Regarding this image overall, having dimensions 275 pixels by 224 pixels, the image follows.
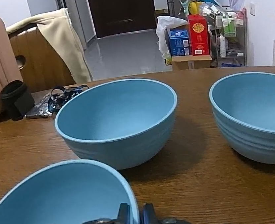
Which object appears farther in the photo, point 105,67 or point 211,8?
point 105,67

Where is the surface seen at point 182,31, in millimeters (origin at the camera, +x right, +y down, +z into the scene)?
(369, -673, 1949)

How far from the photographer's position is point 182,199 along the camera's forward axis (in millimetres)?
243

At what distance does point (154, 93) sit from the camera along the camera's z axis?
337 mm

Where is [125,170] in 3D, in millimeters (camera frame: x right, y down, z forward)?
(-14, 71, 297)

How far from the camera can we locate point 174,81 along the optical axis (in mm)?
504

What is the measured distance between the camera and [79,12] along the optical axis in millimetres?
3989

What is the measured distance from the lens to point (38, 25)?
671mm

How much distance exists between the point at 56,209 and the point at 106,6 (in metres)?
4.709

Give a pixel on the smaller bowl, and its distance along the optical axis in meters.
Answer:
[271, 114], 0.311 meters

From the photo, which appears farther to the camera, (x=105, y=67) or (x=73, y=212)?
(x=105, y=67)

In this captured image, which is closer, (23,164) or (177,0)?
(23,164)

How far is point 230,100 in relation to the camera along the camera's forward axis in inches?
12.54

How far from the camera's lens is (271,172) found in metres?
0.251

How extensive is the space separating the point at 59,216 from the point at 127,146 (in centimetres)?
9.4

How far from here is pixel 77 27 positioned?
3923 millimetres

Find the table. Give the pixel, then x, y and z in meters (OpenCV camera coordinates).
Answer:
[267,210], at (0.132, 0.094, 0.208)

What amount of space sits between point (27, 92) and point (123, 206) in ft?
1.453

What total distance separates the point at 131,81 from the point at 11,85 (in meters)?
0.308
